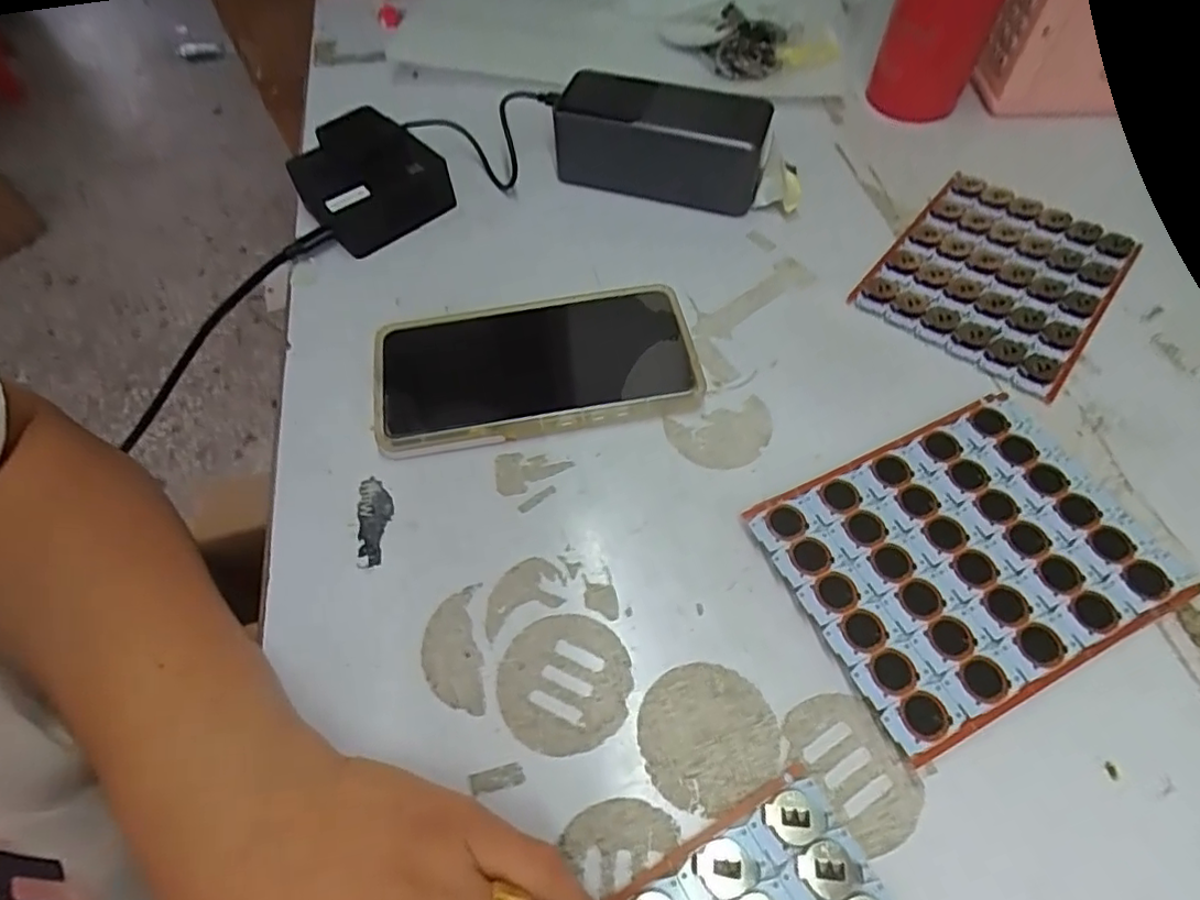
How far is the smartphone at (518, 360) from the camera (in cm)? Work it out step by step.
Edges: (373, 395), (692, 342)
Real size across the line of sight ~ 17.2 cm
Size in pixels = sqrt((692 - 373)**2 + (395 - 342)**2) = 323 px
Focal length ~ 640 px
Distance from the camera = focal length * real size / size in pixels = 640 * 17.2 / 323 = 34.1 cm
